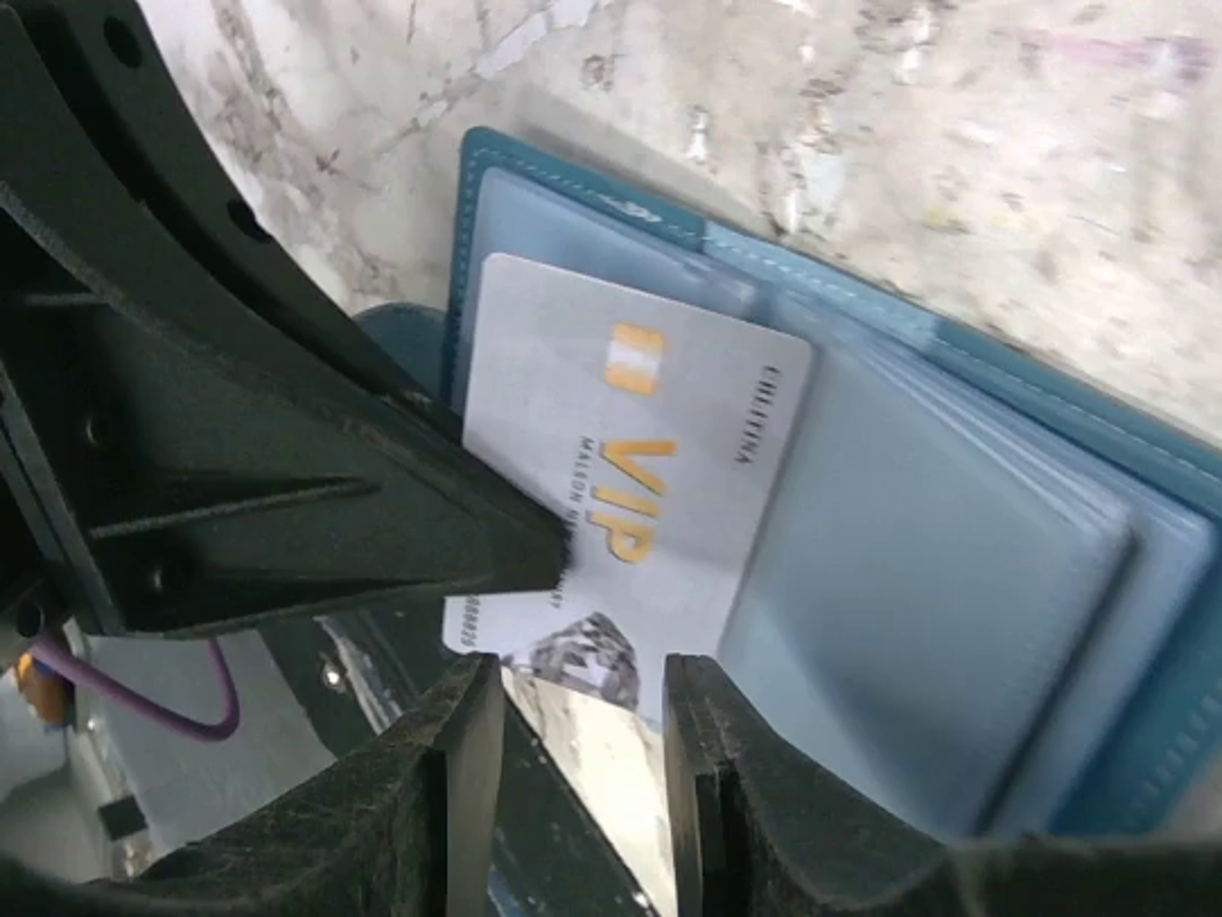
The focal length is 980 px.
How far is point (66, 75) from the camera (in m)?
0.15
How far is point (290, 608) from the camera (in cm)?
17.8
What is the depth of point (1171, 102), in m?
0.11
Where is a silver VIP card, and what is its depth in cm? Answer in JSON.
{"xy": [635, 486], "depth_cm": 17.1}
